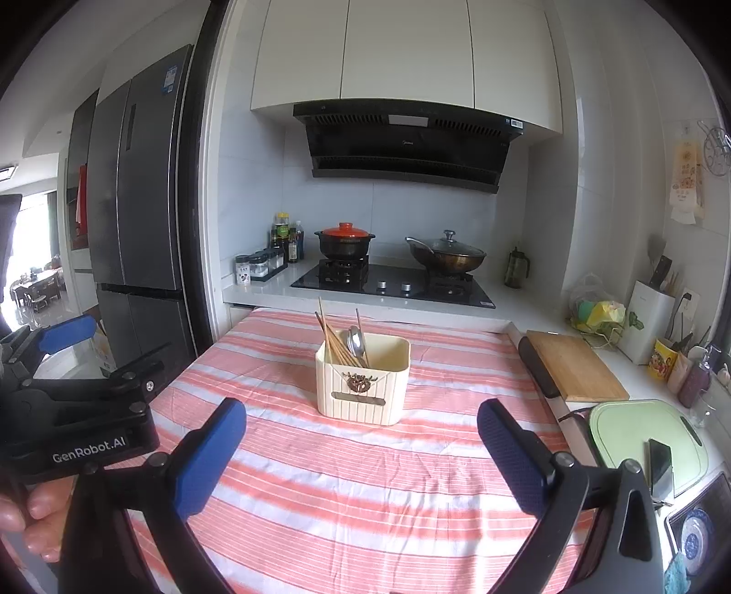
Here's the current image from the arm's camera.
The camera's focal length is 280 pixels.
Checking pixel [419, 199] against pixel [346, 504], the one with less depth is pixel [346, 504].
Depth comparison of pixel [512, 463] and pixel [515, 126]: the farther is pixel [515, 126].
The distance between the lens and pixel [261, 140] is 100 cm.
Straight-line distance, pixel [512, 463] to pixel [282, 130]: 152 cm.
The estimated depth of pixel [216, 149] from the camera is 73 cm.
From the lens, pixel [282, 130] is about 115 cm away.
